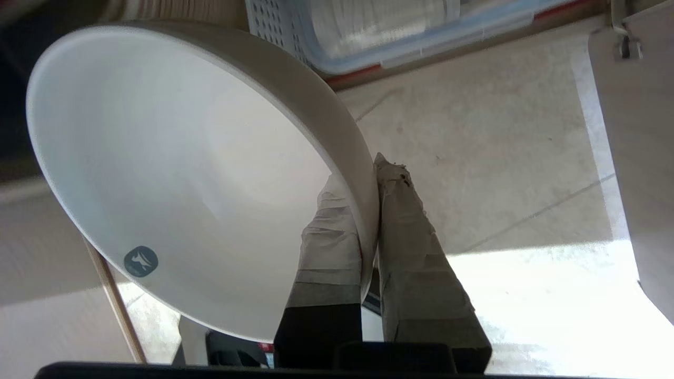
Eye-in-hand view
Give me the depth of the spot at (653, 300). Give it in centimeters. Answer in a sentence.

The spot at (653, 300) lies at roughly 49.6 cm from the camera.

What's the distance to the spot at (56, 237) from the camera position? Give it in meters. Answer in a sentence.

The spot at (56, 237) lies at roughly 0.954 m from the camera.

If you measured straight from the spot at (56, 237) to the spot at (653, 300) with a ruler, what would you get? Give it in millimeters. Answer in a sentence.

The Euclidean distance from the spot at (56, 237) to the spot at (653, 300) measures 1347 mm.

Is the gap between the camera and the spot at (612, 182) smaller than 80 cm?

yes

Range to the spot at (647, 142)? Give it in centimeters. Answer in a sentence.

The depth of the spot at (647, 142) is 38.6 cm.

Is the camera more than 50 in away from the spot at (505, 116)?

no

